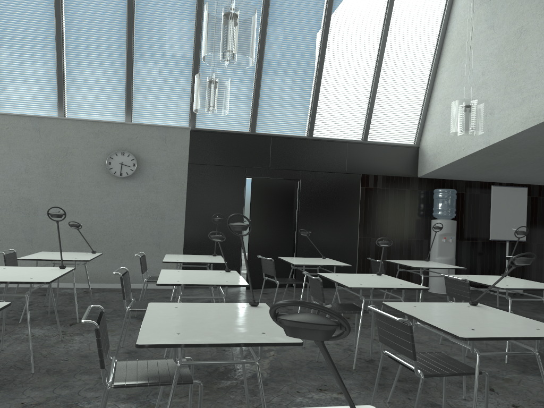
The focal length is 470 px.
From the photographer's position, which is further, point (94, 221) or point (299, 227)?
point (299, 227)

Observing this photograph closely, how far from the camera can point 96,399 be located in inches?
117

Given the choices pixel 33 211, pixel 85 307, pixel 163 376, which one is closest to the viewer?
pixel 163 376

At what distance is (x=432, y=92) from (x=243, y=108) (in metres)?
3.27

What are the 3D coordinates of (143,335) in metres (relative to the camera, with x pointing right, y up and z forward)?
(-0.56, -0.57, 2.04)

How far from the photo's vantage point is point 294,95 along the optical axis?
7.78 m

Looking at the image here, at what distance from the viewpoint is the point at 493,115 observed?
6459 millimetres

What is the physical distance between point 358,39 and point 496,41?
2079mm

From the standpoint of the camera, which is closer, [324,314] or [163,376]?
[163,376]

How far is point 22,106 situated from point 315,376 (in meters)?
6.11

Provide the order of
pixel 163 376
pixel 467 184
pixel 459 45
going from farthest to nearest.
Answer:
pixel 467 184
pixel 459 45
pixel 163 376

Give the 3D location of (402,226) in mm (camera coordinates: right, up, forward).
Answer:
(2294, -397, 8288)

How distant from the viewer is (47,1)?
673cm

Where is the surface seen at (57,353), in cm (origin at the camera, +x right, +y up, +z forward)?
(-175, -122, 385)

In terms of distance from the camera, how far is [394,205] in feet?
27.1

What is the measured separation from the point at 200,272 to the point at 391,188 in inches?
193

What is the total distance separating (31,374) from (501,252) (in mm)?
7966

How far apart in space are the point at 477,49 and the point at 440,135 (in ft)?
4.67

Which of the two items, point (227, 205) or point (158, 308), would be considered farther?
point (227, 205)

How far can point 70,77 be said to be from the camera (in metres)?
7.08

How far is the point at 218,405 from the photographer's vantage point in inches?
117

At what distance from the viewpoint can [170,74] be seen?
7.31 metres

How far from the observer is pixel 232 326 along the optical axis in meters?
2.27
